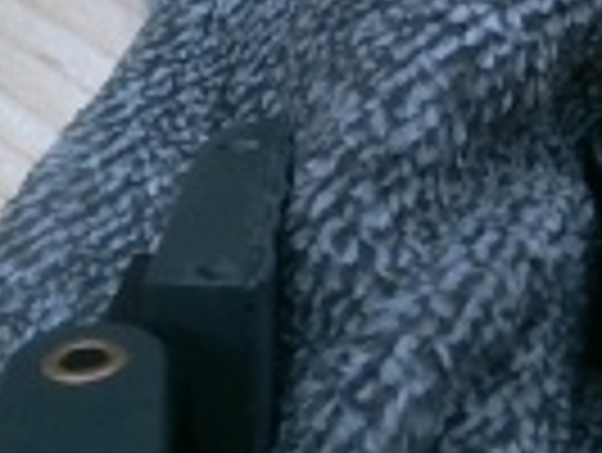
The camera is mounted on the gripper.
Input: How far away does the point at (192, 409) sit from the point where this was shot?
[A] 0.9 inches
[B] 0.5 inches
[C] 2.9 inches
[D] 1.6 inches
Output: [C] 2.9 inches
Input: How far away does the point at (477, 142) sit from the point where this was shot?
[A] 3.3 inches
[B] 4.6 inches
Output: [A] 3.3 inches
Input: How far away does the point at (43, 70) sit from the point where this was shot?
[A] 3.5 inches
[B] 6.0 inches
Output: [B] 6.0 inches
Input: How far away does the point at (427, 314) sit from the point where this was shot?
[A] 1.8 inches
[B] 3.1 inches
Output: [B] 3.1 inches
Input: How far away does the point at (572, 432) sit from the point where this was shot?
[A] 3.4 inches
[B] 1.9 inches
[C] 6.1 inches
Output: [A] 3.4 inches
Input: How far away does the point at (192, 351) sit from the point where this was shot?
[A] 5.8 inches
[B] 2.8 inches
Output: [B] 2.8 inches
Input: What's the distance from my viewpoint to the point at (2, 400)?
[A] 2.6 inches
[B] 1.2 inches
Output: [A] 2.6 inches
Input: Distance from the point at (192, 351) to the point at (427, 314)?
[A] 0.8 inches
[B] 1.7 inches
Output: [A] 0.8 inches
